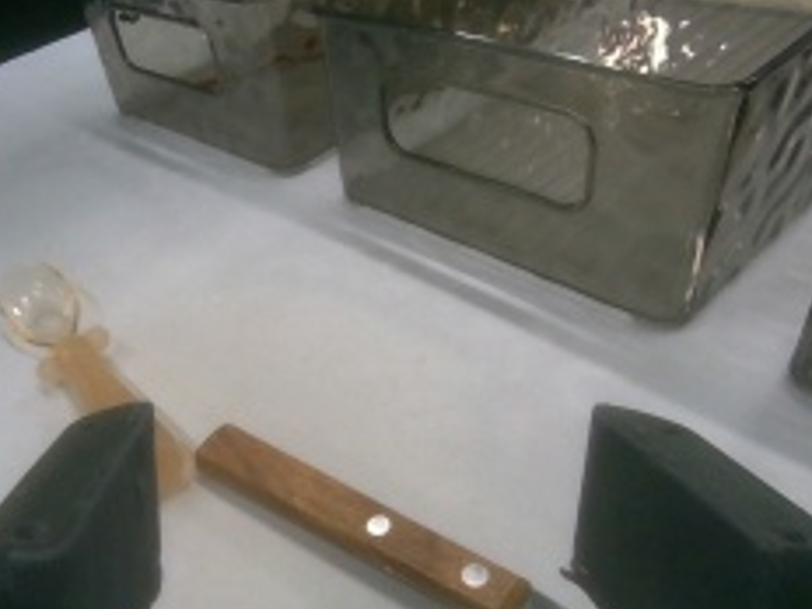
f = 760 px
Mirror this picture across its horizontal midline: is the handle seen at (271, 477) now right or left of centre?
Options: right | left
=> left
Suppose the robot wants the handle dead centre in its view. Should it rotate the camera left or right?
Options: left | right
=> left
